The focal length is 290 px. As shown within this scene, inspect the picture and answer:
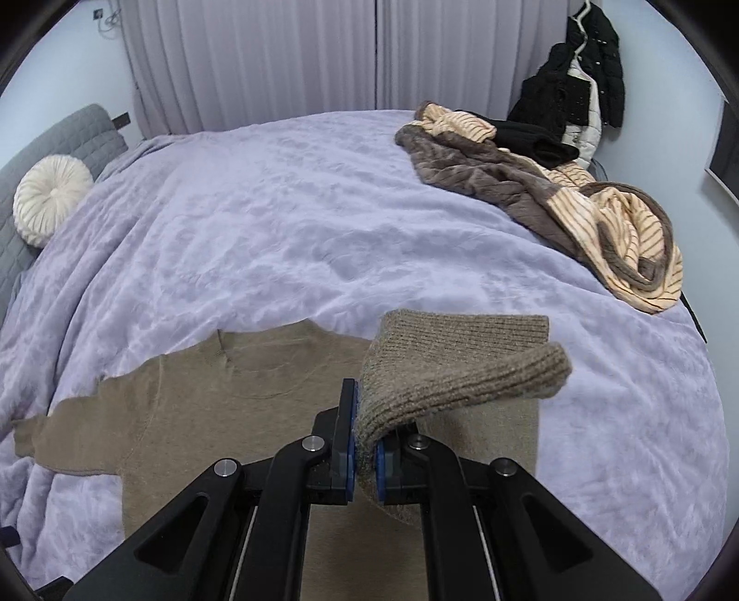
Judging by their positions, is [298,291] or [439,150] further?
[439,150]

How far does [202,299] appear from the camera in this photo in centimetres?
39.6

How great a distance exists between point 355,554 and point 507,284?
39.1 centimetres

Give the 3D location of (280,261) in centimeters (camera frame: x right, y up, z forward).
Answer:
(-13.0, 8.4, 43.2)

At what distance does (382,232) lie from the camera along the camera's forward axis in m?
0.44

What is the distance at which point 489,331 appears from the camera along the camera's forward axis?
0.10m

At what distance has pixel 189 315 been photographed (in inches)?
14.74

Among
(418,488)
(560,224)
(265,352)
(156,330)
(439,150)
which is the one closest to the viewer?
(418,488)

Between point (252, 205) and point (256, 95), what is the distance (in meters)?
1.09

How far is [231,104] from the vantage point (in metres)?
1.09

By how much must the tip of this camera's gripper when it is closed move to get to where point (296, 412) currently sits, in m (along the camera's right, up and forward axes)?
(-0.071, -0.066, 0.154)

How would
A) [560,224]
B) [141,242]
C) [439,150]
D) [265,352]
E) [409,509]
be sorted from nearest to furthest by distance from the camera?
[409,509] < [265,352] < [560,224] < [141,242] < [439,150]

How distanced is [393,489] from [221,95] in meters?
1.73

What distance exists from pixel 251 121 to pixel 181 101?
0.50 m

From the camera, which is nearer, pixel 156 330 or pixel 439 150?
pixel 156 330

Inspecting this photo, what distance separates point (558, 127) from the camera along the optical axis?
0.94 m

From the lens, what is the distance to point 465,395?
74 mm

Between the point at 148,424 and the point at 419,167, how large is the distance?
69.8 centimetres

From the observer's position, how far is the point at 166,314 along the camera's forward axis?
37.6 centimetres

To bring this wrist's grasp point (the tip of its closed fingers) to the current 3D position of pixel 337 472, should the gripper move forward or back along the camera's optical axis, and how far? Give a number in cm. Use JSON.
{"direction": "back", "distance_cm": 6.2}

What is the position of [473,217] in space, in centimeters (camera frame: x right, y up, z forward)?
(20.1, 17.6, 46.6)

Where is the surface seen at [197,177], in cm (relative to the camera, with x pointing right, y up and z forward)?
(-49.5, 41.1, 67.6)

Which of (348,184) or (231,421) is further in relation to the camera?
(348,184)

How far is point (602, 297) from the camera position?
1.098ft

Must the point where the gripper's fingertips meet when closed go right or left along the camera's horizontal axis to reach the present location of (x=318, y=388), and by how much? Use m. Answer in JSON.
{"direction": "left", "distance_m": 0.049}

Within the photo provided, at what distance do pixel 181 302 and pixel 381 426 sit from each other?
1.419 feet

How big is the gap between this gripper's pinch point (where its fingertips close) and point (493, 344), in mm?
63
